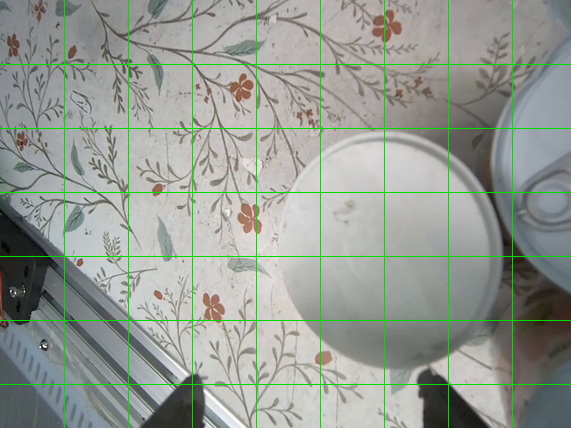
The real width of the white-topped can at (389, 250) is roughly 6 centimetres.
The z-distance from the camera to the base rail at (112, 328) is 25 centimetres.
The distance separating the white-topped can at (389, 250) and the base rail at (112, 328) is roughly 26 centimetres.
